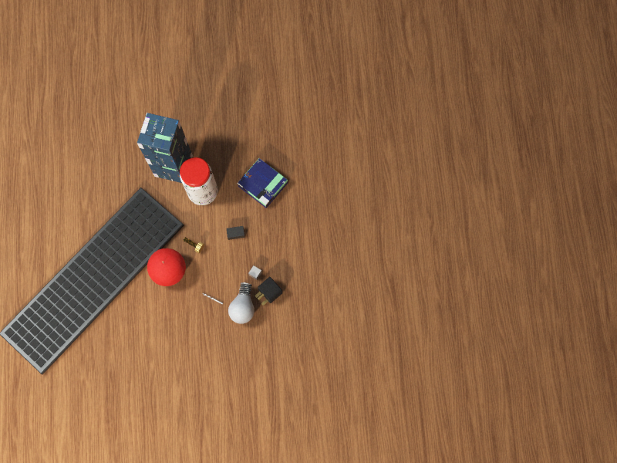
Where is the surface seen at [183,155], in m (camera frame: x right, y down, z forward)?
(-0.268, -0.164, 2.053)

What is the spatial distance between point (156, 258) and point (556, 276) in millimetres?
851

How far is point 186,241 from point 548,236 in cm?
78.6

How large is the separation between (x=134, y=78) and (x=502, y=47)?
849 millimetres

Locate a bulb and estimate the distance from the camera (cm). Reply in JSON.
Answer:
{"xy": [242, 305], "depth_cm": 198.6}

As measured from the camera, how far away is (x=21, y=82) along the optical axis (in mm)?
2196

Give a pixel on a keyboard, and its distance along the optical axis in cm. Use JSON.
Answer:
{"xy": [90, 281], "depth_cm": 204.5}

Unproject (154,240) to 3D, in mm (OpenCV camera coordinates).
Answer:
(-333, 19, 2067)

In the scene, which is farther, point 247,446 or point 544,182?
point 544,182

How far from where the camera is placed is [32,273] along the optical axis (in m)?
2.070

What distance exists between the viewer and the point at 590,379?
6.506 ft

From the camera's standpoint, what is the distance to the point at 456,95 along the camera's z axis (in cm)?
216.5

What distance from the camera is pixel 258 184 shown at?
82.20 inches

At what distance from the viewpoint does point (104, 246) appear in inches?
81.31

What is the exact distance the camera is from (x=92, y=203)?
2.111m

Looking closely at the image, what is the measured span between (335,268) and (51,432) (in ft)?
2.248

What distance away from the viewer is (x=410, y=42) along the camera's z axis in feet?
7.231
